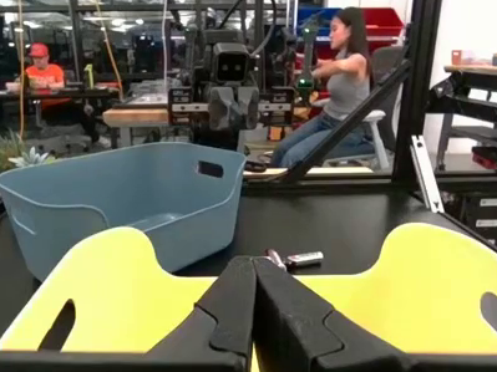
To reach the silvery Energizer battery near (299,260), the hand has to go right.
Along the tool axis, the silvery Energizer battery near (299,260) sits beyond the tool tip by thirty-four centimetres.
